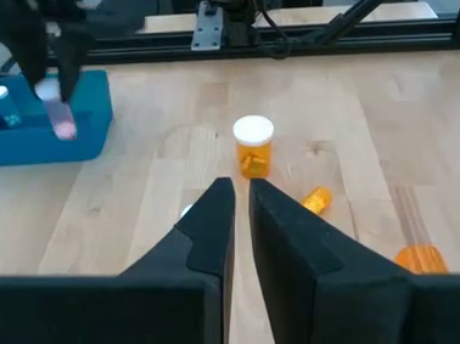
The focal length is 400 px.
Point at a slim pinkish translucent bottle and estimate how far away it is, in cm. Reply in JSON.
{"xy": [48, 88], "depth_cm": 38.6}
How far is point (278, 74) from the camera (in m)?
0.63
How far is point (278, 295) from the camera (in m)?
0.08
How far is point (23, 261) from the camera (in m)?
0.42
